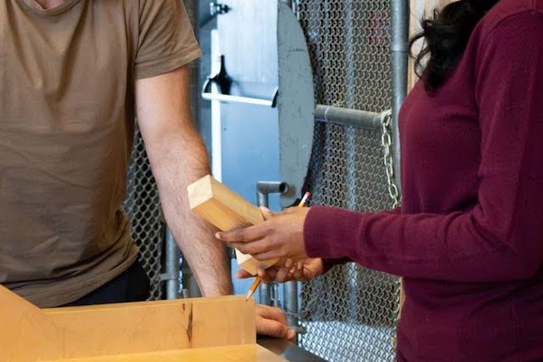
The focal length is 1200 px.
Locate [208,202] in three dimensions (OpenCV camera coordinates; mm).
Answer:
(-114, 38, 2178)

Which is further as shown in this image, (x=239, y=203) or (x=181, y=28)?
(x=181, y=28)

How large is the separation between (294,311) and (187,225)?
2482 millimetres

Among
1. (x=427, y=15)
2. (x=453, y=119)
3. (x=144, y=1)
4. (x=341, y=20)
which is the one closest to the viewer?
(x=453, y=119)

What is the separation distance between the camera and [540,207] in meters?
2.03

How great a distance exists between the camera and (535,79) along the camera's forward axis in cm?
200

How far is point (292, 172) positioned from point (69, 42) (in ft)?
8.21

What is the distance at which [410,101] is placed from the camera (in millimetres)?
2274

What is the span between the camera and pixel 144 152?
17.9 ft

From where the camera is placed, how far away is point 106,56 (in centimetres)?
284

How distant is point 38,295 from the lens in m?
2.80

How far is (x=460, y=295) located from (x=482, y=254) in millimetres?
140

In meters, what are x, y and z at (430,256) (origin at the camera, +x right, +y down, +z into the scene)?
(0.28, 0.13, 2.09)

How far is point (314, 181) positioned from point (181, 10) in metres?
2.33

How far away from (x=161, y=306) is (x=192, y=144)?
77 cm

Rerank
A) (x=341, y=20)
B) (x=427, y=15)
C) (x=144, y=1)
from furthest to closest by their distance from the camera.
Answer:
(x=341, y=20), (x=427, y=15), (x=144, y=1)

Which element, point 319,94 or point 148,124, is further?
point 319,94

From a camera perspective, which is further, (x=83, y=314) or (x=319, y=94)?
(x=319, y=94)

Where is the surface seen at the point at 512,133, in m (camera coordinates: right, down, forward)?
(0.40, -0.08, 2.00)

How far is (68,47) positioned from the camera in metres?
2.80

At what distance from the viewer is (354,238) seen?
2173mm

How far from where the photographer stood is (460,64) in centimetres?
212

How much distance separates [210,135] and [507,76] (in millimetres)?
7313
